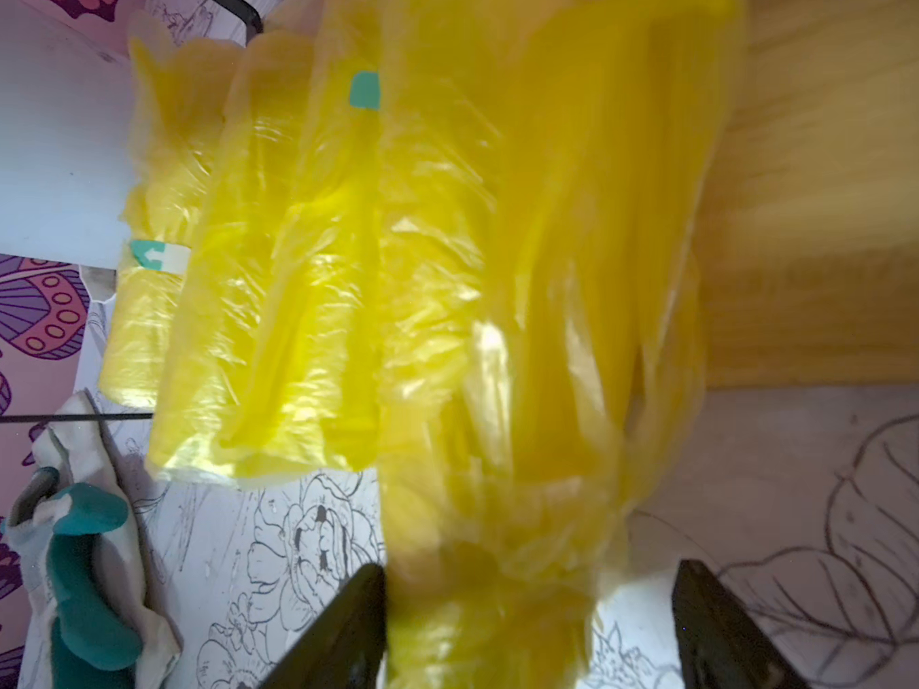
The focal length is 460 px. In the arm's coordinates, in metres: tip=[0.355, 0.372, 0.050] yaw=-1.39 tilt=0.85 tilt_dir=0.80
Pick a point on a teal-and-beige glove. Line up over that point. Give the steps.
Teal-and-beige glove: at (85, 567)
Going straight down, the gripper lands at: (531, 592)
Error right in the image ≈ -0.324 m
Error up in the image ≈ -0.048 m (as if seen from straight overhead; perspective puts the point's pixel above the landing spot)
Image right, in the arm's axes = (cos(yaw), sin(yaw)) = (cos(-1.39), sin(-1.39)) = (0.180, -0.984)
Image up, in the arm's axes = (-sin(yaw), cos(yaw)) = (0.984, 0.180)
Move = error right × image right + error up × image up = -0.324 × (0.180, -0.984) + (-0.048) × (0.984, 0.180) = (-0.106, 0.310) m
Goal = tip + move = (0.355, 0.372) + (-0.106, 0.310) = (0.249, 0.682) m
Distance to move = √((-0.106)² + 0.310²) = 0.328 m
Lined up to begin with (within 0.02 m)? 0.328 ≥ 0.02, so no
